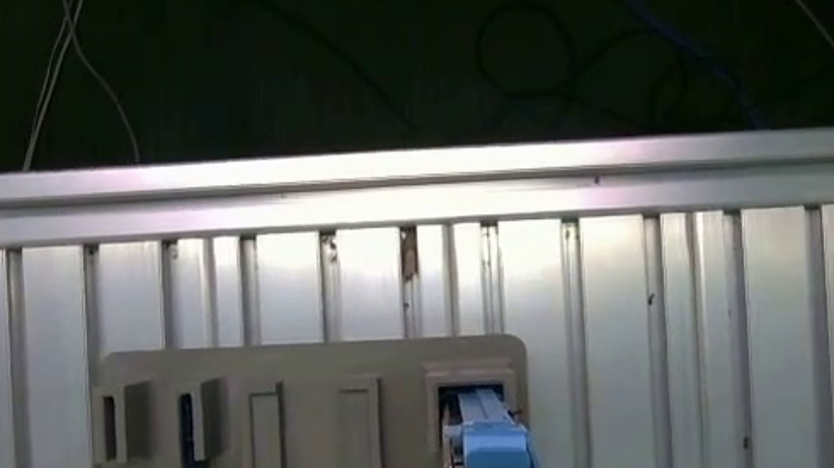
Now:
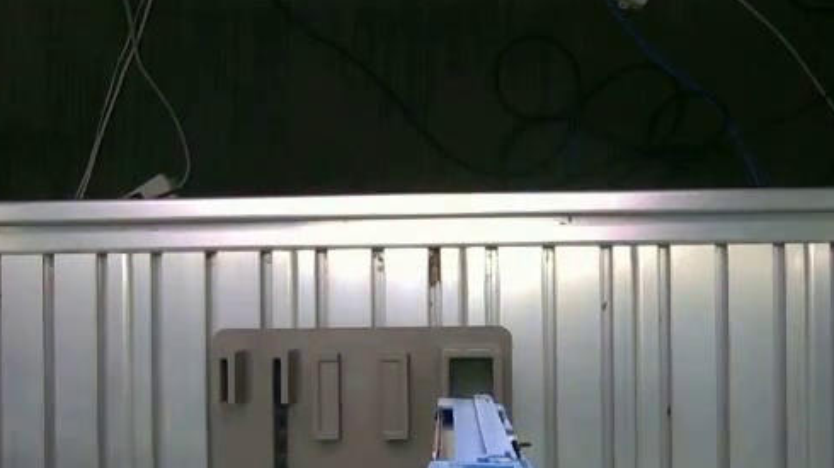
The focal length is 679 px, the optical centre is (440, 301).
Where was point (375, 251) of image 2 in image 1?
[324, 234]
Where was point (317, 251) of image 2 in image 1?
[241, 237]
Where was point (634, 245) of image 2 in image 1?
[689, 212]
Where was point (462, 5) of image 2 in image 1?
out of view
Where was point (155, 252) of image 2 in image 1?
[12, 249]
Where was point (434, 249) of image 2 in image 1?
[408, 228]
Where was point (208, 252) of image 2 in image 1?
[87, 246]
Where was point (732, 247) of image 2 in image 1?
[828, 209]
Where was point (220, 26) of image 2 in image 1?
[166, 4]
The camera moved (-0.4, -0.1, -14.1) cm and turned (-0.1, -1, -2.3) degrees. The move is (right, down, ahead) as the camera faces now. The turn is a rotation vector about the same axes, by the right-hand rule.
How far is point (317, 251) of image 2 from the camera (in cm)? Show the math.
Same point in image 1: (241, 237)
Lens distortion: small
With the camera's turn undone = (241, 237) rotated by (0.1, 1, 2.3) degrees = (257, 228)
Parallax in x = 257 − 317 = -60 px
Pixels from centre = 257 − 440 = -183 px
Depth = (focal length × move right − pixels from centre × move ahead) / parallax = (679 × (-0.4) − (-183) × (-14.1)) / (-60) = (-271.6 − 2580.3) / (-60) = -2851.9 / (-60) = 47.5 cm
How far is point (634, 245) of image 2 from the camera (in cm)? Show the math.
Same point in image 1: (689, 212)
Lens distortion: small
With the camera's turn undone = (689, 212) rotated by (0.1, 1, 2.3) degrees = (706, 221)
Parallax in x = 706 − 634 = 72 px
Pixels from centre = 706 − 440 = 266 px
Depth = (focal length × move right − pixels from centre × move ahead) / parallax = (679 × (-0.4) − 266 × (-14.1)) / 72 = (-271.6 − (-3750.6)) / 72 = 3479 / 72 = 48.3 cm
